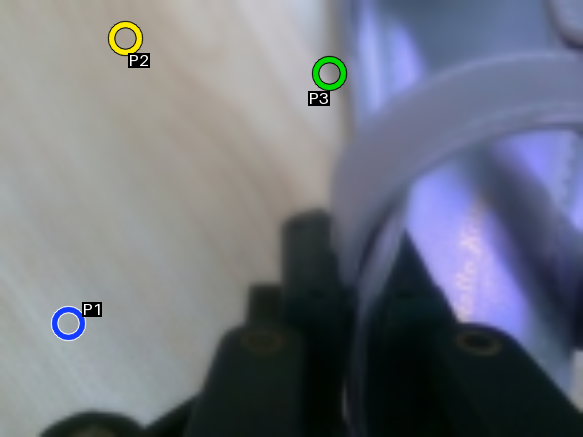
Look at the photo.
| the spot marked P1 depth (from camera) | 13.5 cm |
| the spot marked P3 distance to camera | 12.8 cm |
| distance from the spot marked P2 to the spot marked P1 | 7.2 cm |
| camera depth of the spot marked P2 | 13.1 cm |
